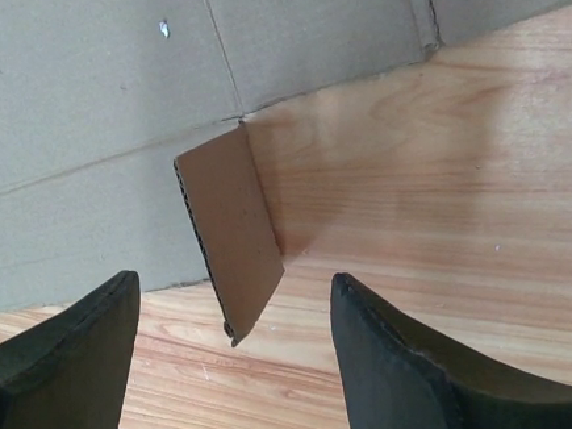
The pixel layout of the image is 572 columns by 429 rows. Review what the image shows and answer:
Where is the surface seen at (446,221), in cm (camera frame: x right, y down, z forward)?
(5.3, 0.2, 17.6)

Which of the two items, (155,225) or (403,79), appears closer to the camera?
(403,79)

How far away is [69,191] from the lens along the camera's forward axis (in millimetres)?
211

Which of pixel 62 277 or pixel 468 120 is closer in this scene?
pixel 468 120

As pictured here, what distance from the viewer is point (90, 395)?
0.099 m

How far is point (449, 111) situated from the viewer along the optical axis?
16.2cm

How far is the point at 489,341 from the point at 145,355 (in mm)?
148

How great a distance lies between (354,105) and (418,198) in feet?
0.123

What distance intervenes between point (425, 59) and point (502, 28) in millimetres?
22

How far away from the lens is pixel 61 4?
0.593ft

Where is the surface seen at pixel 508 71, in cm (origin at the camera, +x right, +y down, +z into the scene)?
(6.4, -4.1, 15.4)

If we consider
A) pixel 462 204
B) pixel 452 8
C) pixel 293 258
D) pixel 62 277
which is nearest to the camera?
pixel 452 8

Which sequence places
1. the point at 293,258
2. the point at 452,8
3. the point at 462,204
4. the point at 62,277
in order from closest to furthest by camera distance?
the point at 452,8
the point at 462,204
the point at 293,258
the point at 62,277

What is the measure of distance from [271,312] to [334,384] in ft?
0.133

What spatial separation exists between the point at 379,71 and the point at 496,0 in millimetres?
37

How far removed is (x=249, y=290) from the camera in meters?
0.161

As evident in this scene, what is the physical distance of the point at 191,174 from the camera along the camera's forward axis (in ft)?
0.469

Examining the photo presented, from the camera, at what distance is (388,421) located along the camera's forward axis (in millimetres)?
97

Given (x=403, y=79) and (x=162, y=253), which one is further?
(x=162, y=253)

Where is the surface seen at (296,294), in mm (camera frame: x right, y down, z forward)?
(4, 31, 201)

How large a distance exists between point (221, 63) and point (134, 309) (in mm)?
88

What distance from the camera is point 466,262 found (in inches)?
7.06

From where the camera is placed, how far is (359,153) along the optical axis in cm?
17.4
